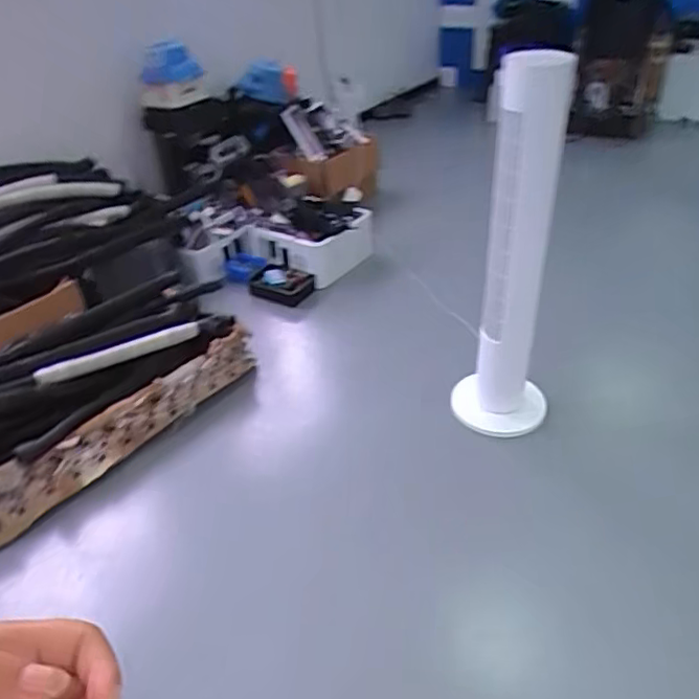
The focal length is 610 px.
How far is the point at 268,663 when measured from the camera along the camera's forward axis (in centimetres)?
182.6

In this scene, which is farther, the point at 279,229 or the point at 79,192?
the point at 279,229

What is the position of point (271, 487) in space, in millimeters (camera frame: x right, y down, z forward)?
(-248, 437, 1948)

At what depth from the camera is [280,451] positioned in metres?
1.979

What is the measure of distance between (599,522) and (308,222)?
1684 mm

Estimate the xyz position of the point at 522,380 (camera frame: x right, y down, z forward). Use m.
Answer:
(0.549, 0.098, 1.945)

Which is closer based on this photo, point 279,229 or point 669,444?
point 669,444

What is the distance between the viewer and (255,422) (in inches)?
79.65

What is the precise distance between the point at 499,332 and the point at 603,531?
68.7 centimetres

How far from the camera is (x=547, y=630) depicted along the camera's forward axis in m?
1.797

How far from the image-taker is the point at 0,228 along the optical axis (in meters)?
2.405

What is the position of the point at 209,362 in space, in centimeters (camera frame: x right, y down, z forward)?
(-46.3, 4.3, 203.4)

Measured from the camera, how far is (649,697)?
5.757ft

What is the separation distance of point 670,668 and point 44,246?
2601 millimetres

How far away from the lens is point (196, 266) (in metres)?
2.881

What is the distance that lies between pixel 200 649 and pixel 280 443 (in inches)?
25.45

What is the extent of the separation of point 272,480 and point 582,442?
0.968m

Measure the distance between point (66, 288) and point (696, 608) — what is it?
2318 millimetres

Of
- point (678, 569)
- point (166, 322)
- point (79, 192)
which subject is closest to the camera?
point (678, 569)

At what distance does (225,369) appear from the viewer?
2033 millimetres

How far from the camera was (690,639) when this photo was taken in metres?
1.771

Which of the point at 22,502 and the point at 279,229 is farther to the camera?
the point at 279,229

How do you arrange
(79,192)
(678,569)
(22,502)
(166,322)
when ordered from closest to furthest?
(22,502) → (678,569) → (166,322) → (79,192)
